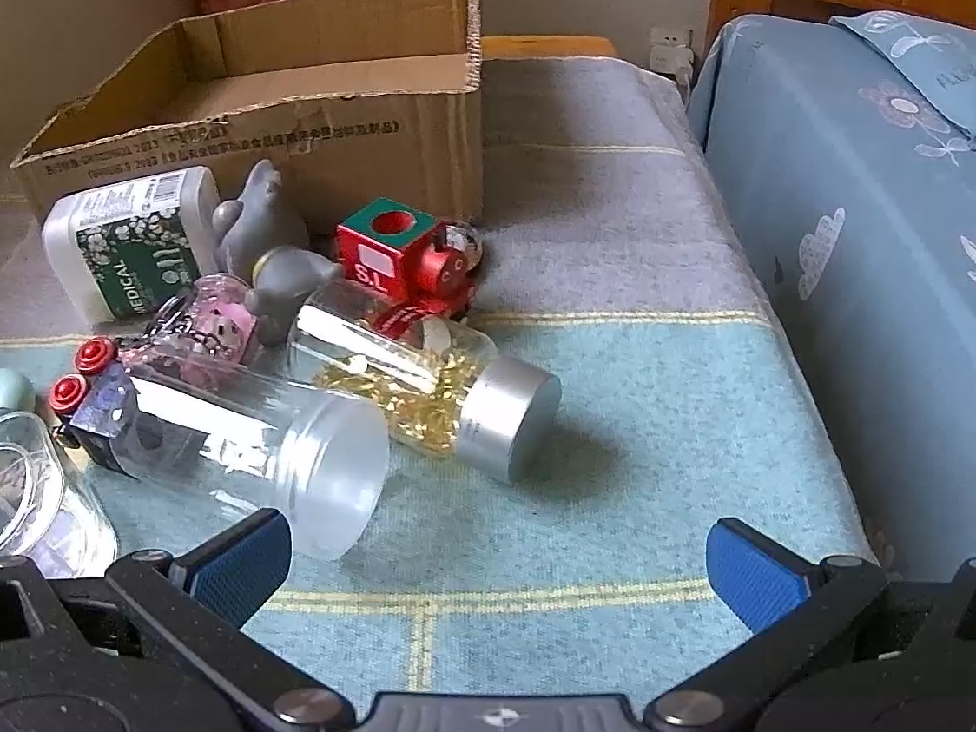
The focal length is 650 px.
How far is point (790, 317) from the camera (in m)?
0.757
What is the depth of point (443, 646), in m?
0.184
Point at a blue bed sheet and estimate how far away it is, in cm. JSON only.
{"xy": [935, 277], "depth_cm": 47.7}
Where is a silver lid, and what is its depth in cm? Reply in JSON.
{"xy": [511, 402], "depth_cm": 19.7}
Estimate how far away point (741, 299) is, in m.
0.286
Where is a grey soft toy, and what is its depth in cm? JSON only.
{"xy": [260, 229], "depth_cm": 25.4}
